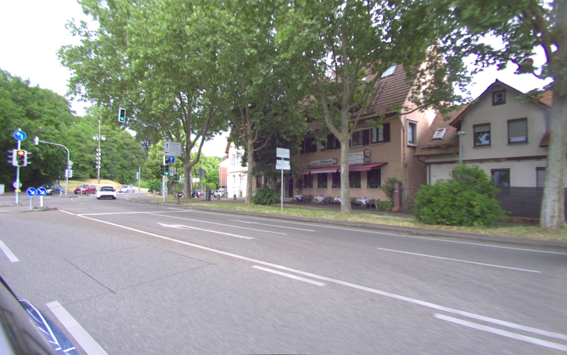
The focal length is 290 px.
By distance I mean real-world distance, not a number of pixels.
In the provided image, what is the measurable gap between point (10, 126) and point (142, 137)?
22075mm

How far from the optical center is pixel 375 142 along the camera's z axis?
21746 millimetres

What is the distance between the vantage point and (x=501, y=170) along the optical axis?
16.2 meters

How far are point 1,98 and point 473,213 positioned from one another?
2019 inches

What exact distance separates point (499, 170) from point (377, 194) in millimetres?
7372

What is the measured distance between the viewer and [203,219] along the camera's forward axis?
1309 centimetres

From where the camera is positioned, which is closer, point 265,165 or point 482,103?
point 482,103

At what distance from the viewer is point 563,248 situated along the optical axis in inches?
312

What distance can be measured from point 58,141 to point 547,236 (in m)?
55.6

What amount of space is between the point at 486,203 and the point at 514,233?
5.13ft

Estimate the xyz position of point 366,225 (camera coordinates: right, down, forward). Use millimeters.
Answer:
(3553, 1950, 12010)

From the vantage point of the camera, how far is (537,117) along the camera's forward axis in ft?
49.7

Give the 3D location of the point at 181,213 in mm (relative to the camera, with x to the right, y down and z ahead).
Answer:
(-5645, 2038, 16959)

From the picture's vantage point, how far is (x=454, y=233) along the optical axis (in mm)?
9934

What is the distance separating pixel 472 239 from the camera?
9209mm

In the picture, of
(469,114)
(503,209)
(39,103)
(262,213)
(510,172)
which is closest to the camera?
(503,209)

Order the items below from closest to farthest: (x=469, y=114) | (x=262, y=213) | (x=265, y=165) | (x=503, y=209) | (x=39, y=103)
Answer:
1. (x=503, y=209)
2. (x=262, y=213)
3. (x=469, y=114)
4. (x=265, y=165)
5. (x=39, y=103)

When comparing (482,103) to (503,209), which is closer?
(503,209)

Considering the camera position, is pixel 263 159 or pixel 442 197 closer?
pixel 442 197

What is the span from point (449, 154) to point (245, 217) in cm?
1265

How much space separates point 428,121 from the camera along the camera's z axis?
907 inches

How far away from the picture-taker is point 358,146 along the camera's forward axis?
22809 mm

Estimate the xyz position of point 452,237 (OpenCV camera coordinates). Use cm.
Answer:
(566, 192, 960)
